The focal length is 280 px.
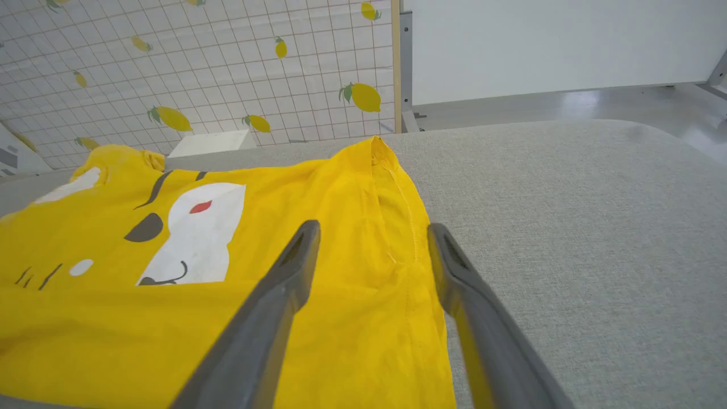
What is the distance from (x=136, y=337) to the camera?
18.2 cm

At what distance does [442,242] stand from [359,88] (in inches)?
30.91

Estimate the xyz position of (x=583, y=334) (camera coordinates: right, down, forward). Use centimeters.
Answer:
(13.3, 7.9, 16.6)

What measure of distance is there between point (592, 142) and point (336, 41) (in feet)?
2.056

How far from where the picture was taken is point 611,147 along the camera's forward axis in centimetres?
29.7

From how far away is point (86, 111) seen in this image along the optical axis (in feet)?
2.728

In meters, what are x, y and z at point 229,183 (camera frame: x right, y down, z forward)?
(-0.136, -0.021, 0.282)

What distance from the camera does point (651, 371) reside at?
0.491ft

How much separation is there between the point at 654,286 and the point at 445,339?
152 millimetres

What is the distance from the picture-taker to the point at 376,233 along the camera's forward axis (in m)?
0.228

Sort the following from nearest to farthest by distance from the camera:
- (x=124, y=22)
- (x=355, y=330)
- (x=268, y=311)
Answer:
(x=268, y=311) → (x=355, y=330) → (x=124, y=22)

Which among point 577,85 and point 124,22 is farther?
point 577,85

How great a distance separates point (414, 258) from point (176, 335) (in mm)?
170

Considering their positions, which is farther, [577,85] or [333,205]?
[577,85]

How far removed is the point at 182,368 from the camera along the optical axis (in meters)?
0.166

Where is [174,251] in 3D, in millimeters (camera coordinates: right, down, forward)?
(-162, 40, 237)

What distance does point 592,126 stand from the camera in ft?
1.096

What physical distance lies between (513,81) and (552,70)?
0.133 m

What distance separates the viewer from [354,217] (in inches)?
9.51

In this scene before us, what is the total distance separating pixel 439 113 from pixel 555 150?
0.806 m

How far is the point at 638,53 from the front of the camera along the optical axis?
0.907 m

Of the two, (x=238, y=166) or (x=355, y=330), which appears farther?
(x=238, y=166)

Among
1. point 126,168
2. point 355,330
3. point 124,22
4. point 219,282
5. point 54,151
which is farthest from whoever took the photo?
point 54,151
